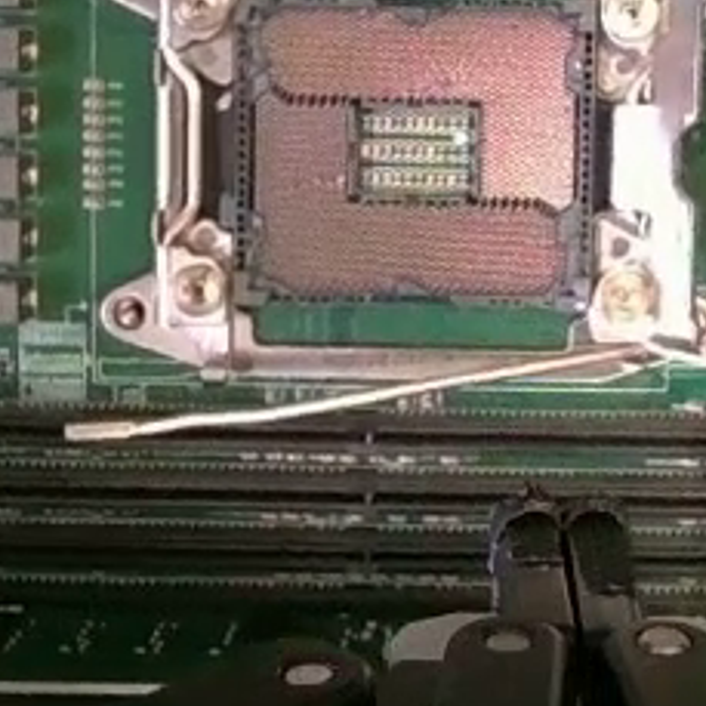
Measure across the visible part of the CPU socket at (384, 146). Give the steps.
Real span ~ 8.4 cm
Edges: (158, 146), (676, 146)
Apparent span = 676 - 158 = 518 px
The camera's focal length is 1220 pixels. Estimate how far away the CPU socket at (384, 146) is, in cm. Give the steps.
Distance = focal length * real span / apparent span = 1220 * 8.4 / 518 = 19.8 cm
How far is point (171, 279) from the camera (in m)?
0.197
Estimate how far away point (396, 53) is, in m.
0.199
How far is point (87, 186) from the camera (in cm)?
20.1
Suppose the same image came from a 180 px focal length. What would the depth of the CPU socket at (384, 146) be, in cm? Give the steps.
Distance = focal length * real span / apparent span = 180 * 8.4 / 518 = 2.9 cm
